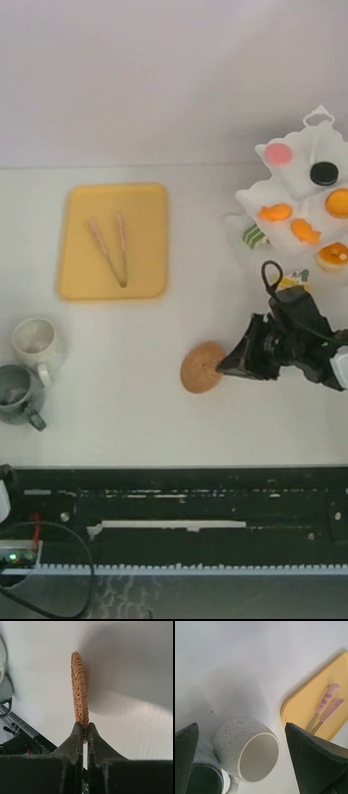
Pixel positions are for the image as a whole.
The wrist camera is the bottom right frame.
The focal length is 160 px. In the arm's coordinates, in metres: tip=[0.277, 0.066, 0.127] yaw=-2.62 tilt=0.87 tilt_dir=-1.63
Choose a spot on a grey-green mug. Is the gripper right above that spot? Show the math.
Grey-green mug: pixel (202, 776)
Going straight down, the gripper lands at: (201, 708)
Error right in the image ≈ -0.030 m
Error up in the image ≈ -0.065 m
Image right, in the arm's axes = (cos(yaw), sin(yaw)) = (cos(-2.62), sin(-2.62)) = (-0.867, -0.498)
Image up, in the arm's axes = (-sin(yaw), cos(yaw)) = (0.498, -0.867)
Move = error right · image right + error up · image up = -0.030 · (-0.867, -0.498) + (-0.065) · (0.498, -0.867) = (-0.006, 0.071) m
New position = tip + move = (0.277, 0.066) + (-0.006, 0.071) = (0.271, 0.137) m
Length of the move = √((-0.006)² + 0.071²) = 0.071 m
Lined up (within 0.02 m)? 0.071 ≥ 0.02, so no
